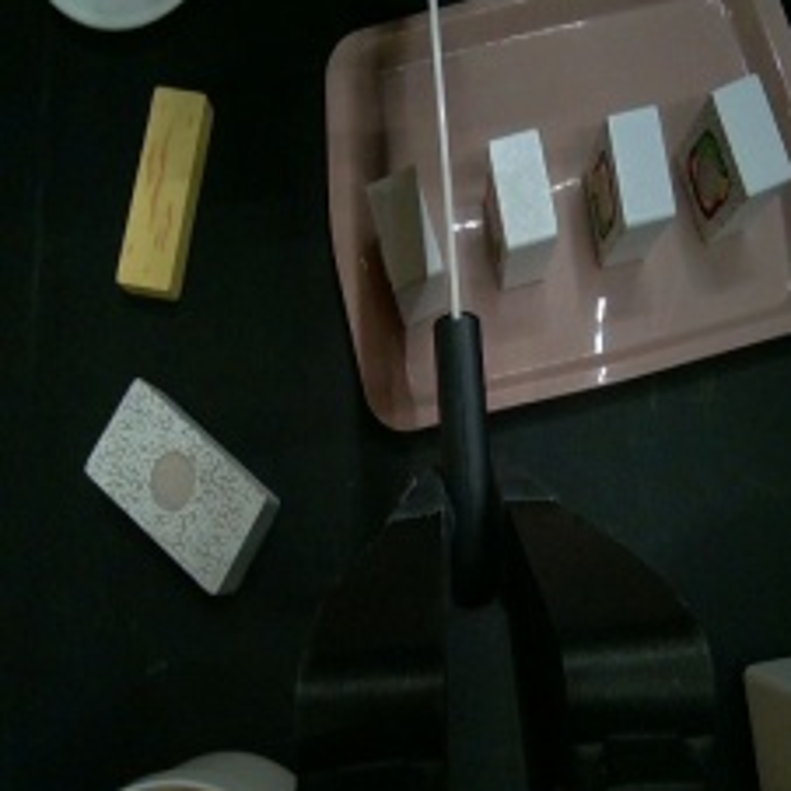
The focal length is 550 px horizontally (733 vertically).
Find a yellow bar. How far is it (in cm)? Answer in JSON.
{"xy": [162, 187], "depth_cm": 25.4}
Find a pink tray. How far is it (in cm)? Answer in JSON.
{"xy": [593, 316], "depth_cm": 24.6}
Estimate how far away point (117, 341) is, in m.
0.25
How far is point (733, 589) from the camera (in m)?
0.23
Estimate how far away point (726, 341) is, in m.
0.24
